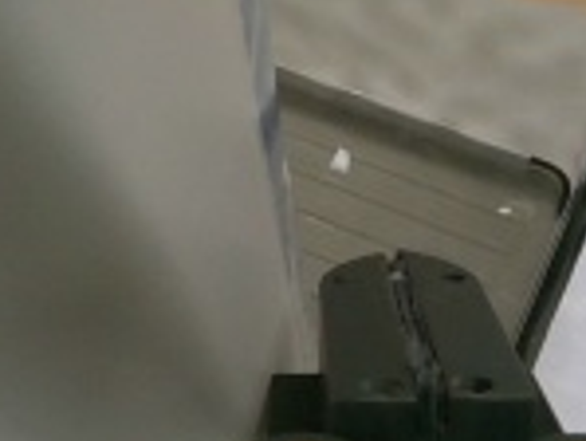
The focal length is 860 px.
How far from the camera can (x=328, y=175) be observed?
0.221 meters

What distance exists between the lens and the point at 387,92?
0.747ft

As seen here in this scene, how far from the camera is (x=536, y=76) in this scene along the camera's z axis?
0.199 metres

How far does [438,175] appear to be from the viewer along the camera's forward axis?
21.9cm

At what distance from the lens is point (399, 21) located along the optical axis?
0.207 metres

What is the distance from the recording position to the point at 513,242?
20.7 centimetres

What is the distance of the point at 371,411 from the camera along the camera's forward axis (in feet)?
0.260

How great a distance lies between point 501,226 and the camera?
0.688 ft
